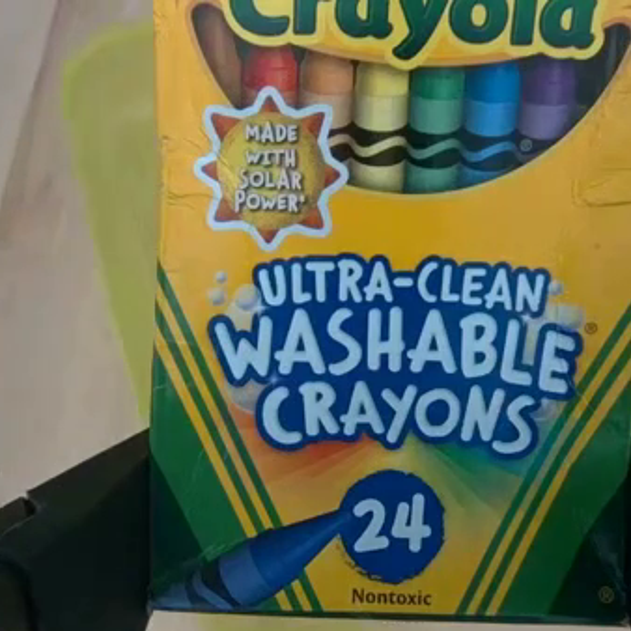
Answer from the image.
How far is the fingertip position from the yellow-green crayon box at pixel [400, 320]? Around 32 mm to the yellow-green crayon box at pixel [400, 320].
